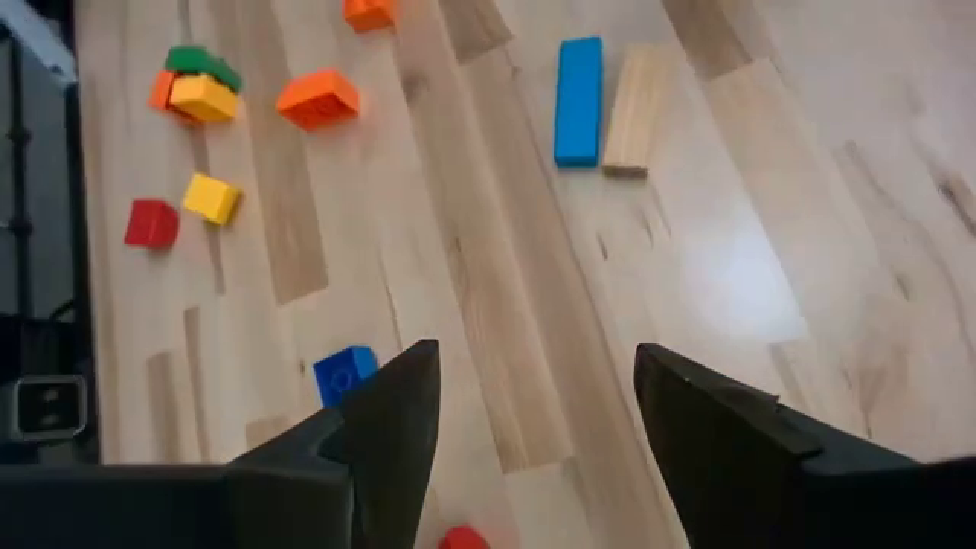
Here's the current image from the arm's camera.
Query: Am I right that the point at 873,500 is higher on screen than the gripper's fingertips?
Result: no
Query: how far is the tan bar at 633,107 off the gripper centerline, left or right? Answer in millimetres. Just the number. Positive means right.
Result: +70
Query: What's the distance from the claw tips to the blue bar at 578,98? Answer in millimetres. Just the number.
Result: 225
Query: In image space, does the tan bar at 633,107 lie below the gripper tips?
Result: no
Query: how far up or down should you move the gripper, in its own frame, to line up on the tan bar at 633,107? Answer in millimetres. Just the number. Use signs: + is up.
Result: +48
